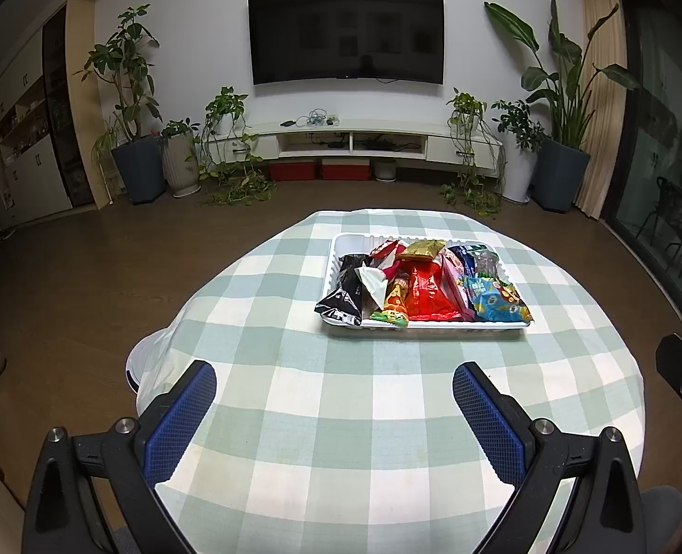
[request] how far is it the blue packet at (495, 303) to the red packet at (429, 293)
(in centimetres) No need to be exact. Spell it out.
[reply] eight centimetres
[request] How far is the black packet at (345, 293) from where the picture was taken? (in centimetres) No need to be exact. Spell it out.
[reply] thirty-four centimetres
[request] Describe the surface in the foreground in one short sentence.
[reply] It is a rounded table covered with a green and white checked cloth.
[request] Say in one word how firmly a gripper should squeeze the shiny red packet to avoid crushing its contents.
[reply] Gently
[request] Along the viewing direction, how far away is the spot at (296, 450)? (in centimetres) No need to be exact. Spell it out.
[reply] twenty-three centimetres
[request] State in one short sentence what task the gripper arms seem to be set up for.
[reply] They seem to be about to pick up or sort snack packets on the table.
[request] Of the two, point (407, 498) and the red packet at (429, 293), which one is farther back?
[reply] the red packet at (429, 293)
